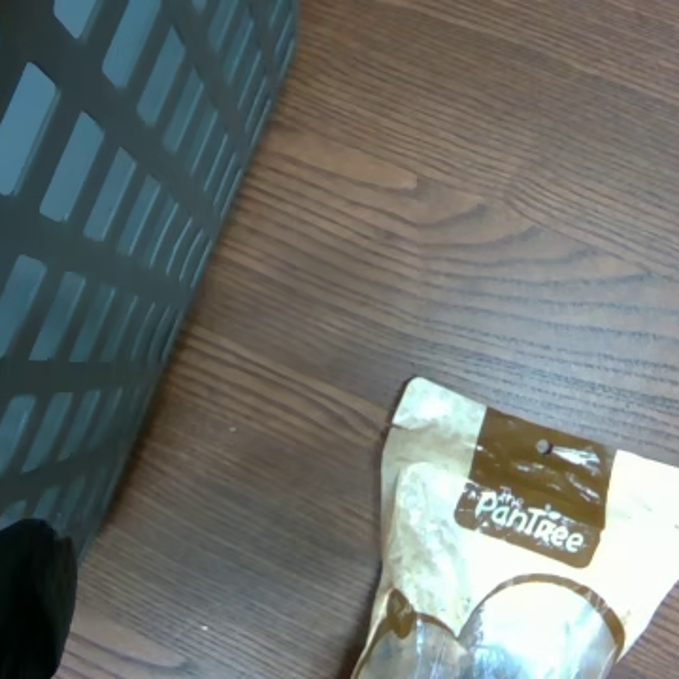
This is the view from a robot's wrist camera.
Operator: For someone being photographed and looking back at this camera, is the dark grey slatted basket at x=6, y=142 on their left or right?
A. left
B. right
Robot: B
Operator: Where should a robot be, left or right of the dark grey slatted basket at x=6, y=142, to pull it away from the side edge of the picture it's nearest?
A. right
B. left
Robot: A
